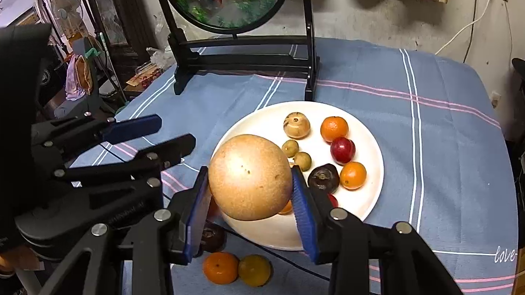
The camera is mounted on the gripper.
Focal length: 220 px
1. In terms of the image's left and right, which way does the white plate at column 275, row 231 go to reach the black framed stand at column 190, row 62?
left
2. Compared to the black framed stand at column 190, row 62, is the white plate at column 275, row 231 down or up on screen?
down
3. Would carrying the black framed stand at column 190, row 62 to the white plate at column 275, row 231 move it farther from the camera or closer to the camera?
closer
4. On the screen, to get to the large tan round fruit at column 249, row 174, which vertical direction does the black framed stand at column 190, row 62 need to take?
down
